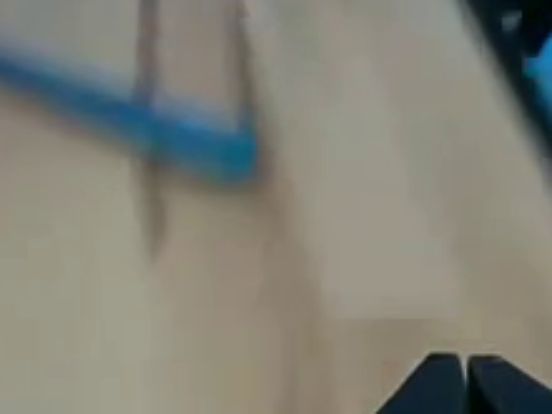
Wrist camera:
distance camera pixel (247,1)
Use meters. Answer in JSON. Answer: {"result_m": 0.319}
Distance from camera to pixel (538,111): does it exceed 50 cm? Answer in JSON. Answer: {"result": false}
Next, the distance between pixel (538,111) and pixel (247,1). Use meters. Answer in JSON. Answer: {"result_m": 0.122}
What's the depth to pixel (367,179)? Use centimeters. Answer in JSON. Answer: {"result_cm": 26.6}
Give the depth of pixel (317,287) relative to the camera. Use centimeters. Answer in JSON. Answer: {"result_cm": 23.0}
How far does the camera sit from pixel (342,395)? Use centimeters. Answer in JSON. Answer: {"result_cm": 20.7}
